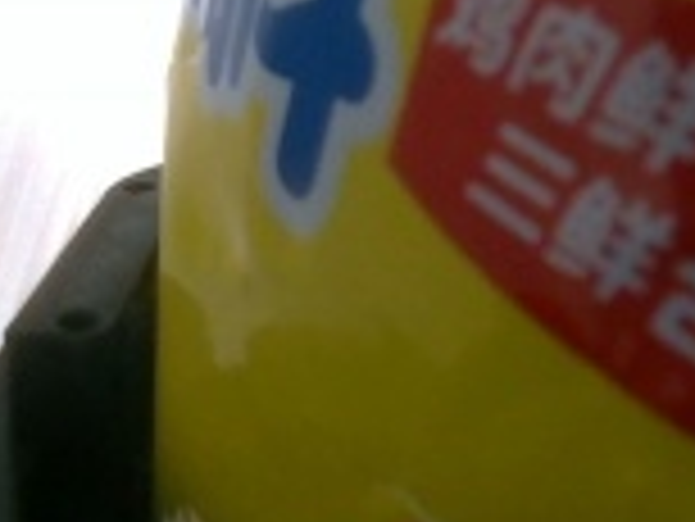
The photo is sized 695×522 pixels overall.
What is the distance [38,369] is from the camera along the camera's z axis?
0.08 m

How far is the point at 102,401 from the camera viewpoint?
0.09 meters

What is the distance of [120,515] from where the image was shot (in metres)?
0.09

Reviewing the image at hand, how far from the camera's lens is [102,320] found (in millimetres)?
86

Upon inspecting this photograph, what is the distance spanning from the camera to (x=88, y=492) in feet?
0.29

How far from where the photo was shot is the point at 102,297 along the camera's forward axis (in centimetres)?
8.9

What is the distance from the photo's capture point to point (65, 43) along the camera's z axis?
25.3 cm
